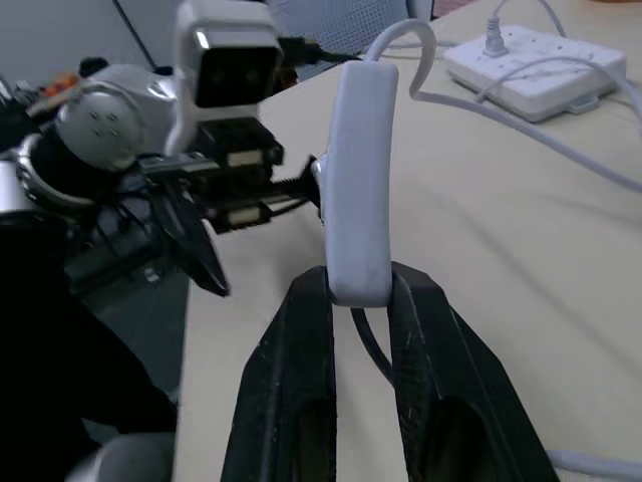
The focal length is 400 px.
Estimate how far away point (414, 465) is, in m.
0.068
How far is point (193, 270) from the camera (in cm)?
16.3
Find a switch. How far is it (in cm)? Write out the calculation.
Position in the image: (358, 180)
Edges: (351, 307), (358, 62)
Apparent span = sqrt((358 - 351)^2 + (307 - 62)^2) = 245 px
True span: about 5.9 cm
Depth = focal length * true span / apparent span = 400 * 5.9 / 245 = 9.6 cm
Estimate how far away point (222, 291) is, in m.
0.154
